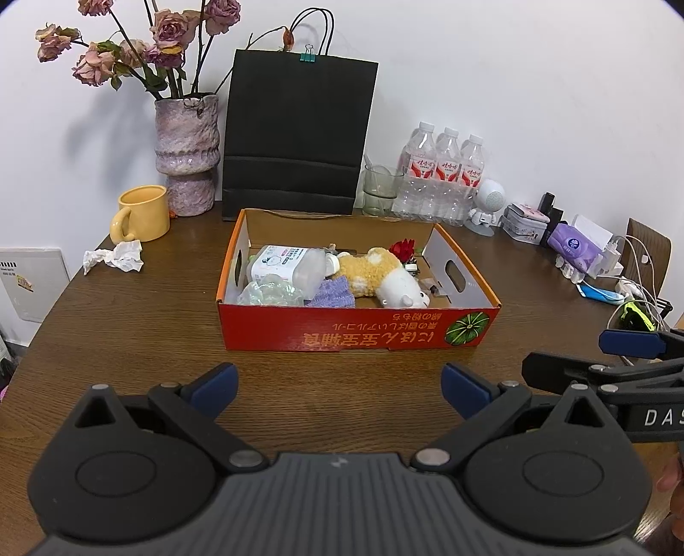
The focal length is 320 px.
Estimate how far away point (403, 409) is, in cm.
31.6
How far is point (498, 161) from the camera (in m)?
0.702
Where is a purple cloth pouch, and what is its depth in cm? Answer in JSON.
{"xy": [566, 240], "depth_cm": 62.9}
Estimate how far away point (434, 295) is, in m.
0.484
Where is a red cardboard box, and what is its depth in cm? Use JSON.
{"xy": [457, 319], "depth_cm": 36.2}
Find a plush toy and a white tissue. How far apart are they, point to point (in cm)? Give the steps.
Plush toy: at (378, 275), depth ~ 43.0 cm
White tissue: at (124, 257), depth ~ 43.0 cm
Difference across the image ~ 40.2 cm
Depth difference = 43.0 - 43.0 = 0.0 cm
Straight-line distance = sqrt(difference across the image**2 + depth difference**2) = sqrt(40.2**2 + 0.0**2) = 40.2 cm
